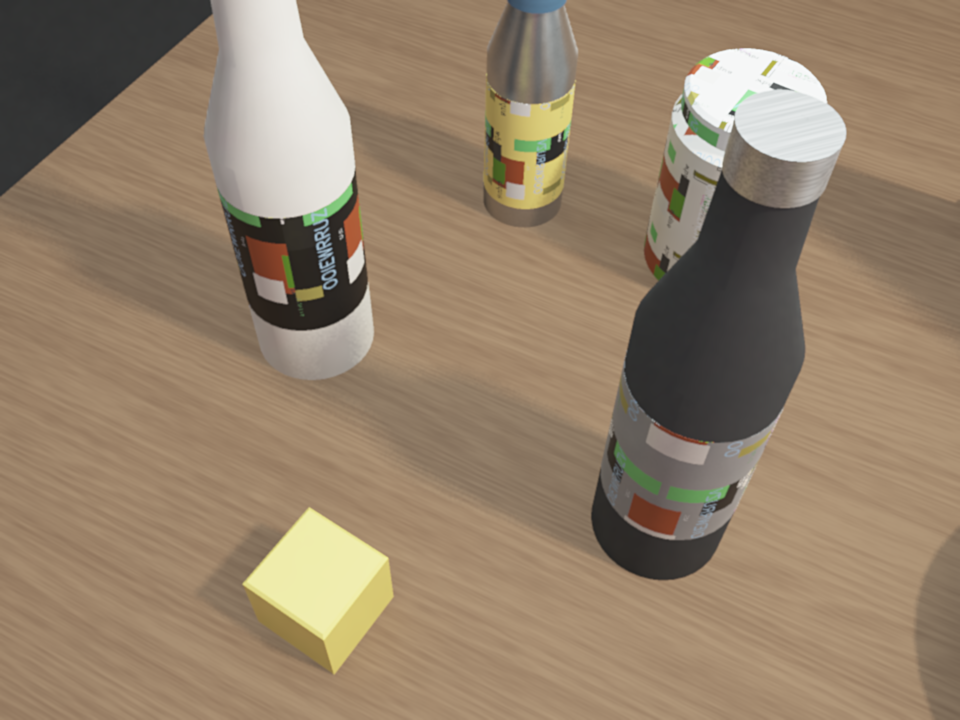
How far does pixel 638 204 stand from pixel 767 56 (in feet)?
0.42

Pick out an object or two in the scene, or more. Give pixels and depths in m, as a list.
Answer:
- bottle (716, 346): 0.313 m

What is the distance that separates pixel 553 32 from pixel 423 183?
0.14 meters

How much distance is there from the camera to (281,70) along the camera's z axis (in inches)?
14.42

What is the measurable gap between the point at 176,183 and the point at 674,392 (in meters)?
0.37

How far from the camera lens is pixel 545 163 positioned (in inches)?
20.79

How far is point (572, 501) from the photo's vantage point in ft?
1.50

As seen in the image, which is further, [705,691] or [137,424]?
[137,424]

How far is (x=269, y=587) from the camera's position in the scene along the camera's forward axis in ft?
1.27

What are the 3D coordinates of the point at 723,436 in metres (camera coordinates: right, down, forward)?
(0.085, 0.027, 0.339)

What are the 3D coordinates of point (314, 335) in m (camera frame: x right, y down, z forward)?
(-0.079, -0.012, 0.469)

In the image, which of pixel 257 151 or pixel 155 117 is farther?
pixel 155 117

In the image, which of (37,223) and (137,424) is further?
(37,223)

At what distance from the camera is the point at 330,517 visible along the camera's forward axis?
17.75 inches

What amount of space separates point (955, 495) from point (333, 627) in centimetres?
29.7

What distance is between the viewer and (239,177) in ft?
1.28

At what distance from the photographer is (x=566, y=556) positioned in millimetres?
441

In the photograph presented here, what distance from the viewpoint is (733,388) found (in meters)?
0.32
